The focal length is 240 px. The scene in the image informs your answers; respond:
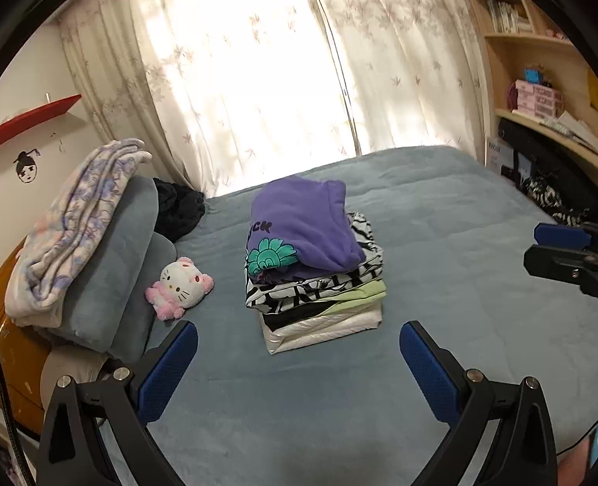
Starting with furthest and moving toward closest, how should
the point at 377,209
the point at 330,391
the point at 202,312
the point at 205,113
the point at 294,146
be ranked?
the point at 294,146 → the point at 205,113 → the point at 377,209 → the point at 202,312 → the point at 330,391

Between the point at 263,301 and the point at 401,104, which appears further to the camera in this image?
the point at 401,104

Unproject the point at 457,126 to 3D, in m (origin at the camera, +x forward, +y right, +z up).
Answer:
(0.978, 0.847, 0.634)

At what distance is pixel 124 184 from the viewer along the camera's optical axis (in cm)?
50.1

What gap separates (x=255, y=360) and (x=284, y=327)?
4.43 inches

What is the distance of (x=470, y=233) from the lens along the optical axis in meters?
0.598

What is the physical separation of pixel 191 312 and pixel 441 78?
1483mm

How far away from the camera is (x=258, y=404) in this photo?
412 millimetres

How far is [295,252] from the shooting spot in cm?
42.2

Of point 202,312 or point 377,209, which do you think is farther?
point 377,209

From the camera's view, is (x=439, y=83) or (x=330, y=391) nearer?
(x=330, y=391)

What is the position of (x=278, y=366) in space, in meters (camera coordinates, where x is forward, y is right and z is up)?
(0.476, -0.045, -0.268)

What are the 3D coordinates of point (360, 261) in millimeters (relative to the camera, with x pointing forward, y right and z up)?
(448, 116, -35)

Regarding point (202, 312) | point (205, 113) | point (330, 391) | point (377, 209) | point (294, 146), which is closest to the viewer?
point (330, 391)

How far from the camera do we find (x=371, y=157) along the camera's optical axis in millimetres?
1137

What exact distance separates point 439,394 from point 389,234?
67.3cm

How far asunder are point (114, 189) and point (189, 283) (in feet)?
1.145

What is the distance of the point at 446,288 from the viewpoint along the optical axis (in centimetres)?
50.1

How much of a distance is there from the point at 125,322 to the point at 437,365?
67.3cm

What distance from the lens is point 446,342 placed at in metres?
0.398

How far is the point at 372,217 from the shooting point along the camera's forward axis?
772 mm

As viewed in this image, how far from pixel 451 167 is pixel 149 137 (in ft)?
4.704

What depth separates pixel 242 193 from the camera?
1.198m
